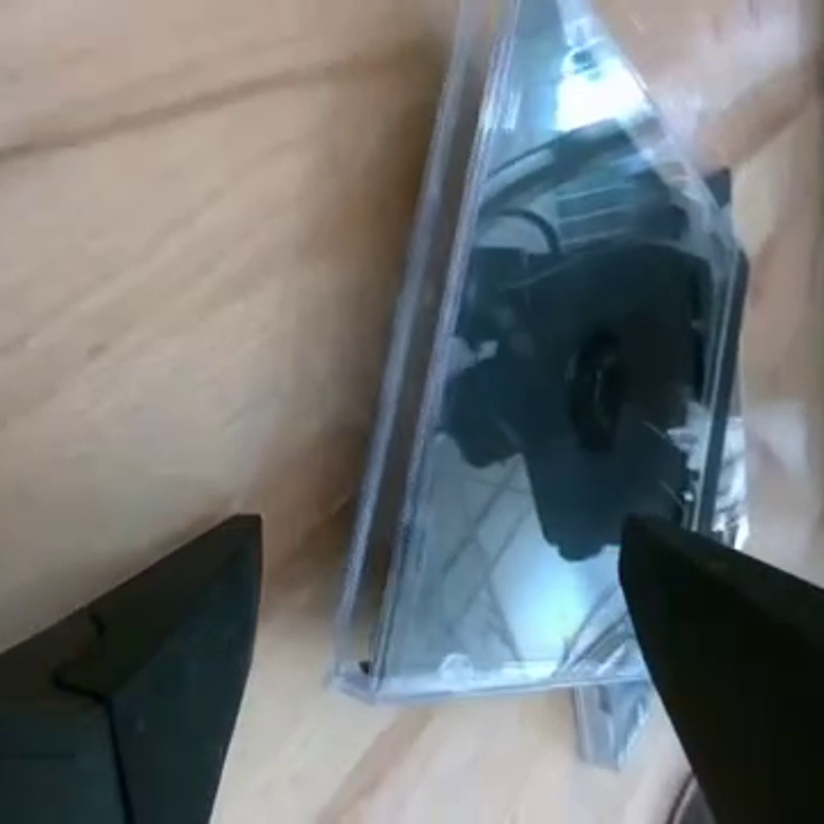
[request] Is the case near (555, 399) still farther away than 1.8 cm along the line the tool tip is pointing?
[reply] Yes.
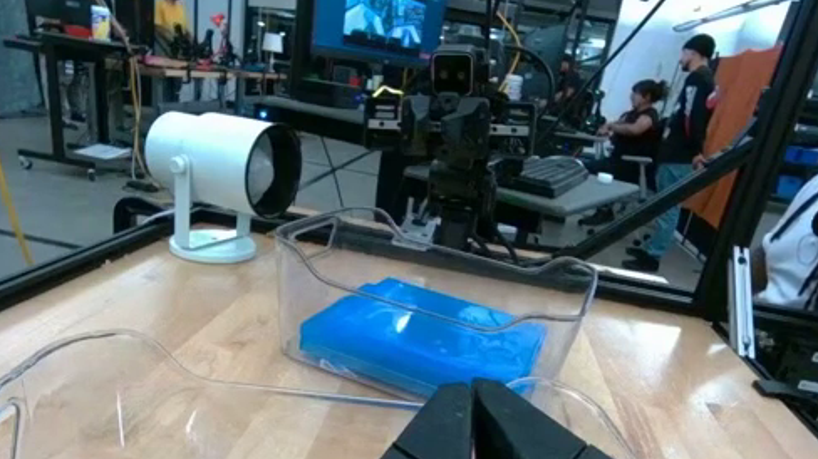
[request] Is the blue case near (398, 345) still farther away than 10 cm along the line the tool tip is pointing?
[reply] Yes.
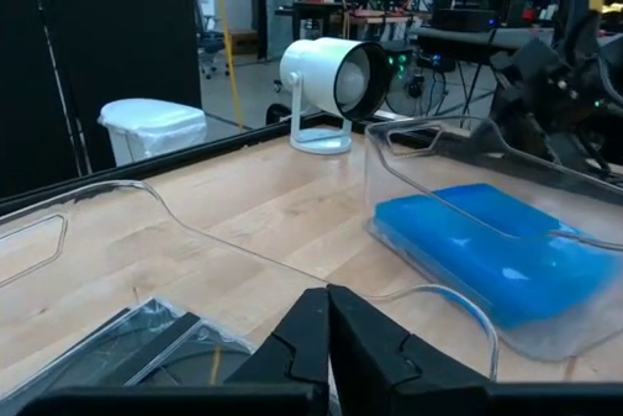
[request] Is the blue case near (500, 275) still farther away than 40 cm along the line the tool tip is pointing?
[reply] No.
